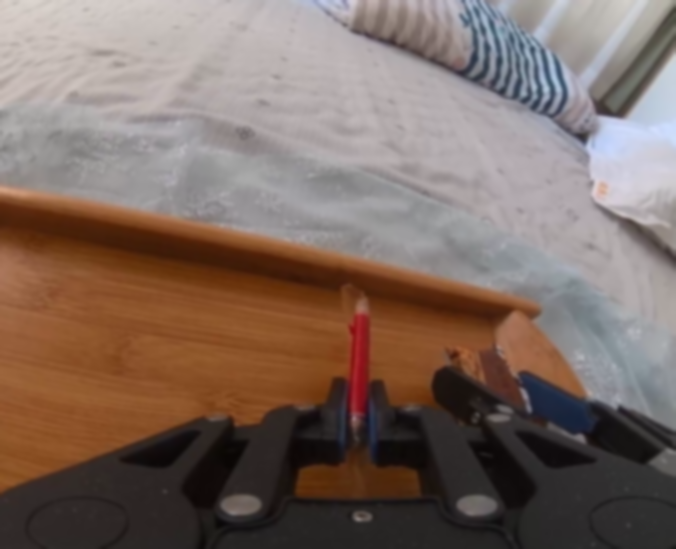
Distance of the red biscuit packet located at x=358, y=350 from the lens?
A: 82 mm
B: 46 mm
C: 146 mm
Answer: C
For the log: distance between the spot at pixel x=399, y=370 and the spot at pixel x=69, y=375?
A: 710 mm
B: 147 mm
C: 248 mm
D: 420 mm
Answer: B
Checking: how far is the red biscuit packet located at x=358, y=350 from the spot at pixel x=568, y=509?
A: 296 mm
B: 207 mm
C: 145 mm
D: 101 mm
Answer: D
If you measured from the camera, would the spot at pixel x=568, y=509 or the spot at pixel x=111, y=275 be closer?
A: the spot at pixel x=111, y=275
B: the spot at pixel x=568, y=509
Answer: B
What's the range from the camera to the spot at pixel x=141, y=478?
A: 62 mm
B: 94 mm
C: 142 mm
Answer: A
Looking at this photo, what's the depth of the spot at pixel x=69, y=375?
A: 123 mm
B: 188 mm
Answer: A
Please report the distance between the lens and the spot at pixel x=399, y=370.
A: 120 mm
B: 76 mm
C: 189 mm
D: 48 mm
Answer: C
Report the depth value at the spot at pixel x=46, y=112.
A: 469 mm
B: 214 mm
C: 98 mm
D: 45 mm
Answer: B
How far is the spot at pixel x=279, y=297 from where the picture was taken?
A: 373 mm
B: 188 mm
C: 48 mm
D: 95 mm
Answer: B
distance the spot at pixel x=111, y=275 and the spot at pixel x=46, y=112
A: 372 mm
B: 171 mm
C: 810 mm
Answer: B
